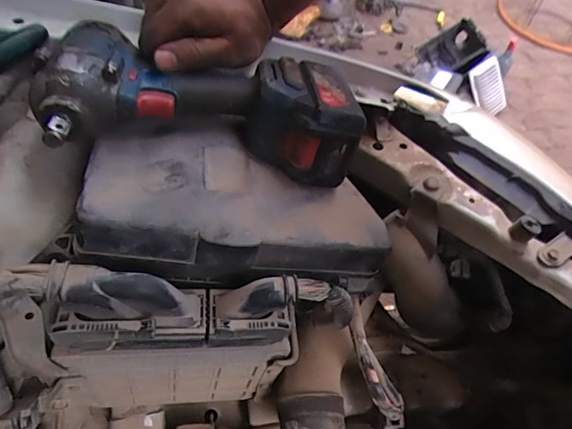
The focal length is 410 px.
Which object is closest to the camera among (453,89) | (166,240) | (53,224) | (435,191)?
(166,240)

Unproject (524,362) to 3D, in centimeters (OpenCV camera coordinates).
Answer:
(27.8, 17.3, 48.2)

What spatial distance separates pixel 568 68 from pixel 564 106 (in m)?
0.321

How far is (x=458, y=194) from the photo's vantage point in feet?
1.429

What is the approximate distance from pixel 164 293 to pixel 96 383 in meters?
0.146

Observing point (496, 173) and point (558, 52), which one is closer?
point (496, 173)

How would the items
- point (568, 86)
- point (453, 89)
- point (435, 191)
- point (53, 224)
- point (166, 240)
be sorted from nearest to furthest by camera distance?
point (166, 240), point (53, 224), point (435, 191), point (453, 89), point (568, 86)

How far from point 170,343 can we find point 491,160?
0.379 metres

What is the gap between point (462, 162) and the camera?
458 millimetres

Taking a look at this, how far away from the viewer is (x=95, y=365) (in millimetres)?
328

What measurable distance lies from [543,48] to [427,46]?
81.1cm

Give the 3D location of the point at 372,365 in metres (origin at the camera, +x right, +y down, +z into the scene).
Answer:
(0.079, 0.140, 0.381)

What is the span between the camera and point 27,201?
311 mm

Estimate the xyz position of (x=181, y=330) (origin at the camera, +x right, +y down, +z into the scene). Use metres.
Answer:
(-0.078, 0.087, 0.309)

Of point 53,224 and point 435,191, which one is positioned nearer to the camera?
point 53,224

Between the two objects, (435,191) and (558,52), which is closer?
(435,191)

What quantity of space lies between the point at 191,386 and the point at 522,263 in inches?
13.69

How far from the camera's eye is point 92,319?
0.285 meters

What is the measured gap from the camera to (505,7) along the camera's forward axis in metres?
2.401

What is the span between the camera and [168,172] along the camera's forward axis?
322 mm

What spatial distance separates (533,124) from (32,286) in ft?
6.672

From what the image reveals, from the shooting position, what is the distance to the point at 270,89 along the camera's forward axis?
328 millimetres

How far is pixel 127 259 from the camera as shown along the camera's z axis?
30.4 cm
